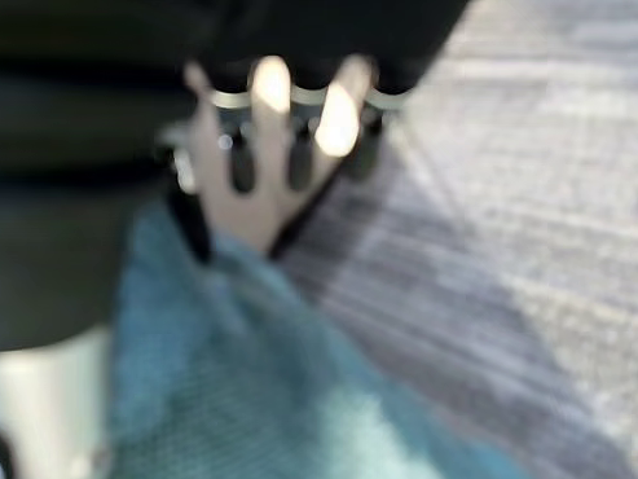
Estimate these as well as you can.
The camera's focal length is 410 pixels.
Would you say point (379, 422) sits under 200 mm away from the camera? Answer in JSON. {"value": true}
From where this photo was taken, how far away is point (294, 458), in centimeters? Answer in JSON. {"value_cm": 12.7}
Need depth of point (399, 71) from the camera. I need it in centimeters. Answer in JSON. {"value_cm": 10.4}
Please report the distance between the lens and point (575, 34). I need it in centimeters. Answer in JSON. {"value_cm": 49.1}
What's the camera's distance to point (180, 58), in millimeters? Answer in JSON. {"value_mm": 55}
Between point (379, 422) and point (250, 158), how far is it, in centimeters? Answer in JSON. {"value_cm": 11.2}
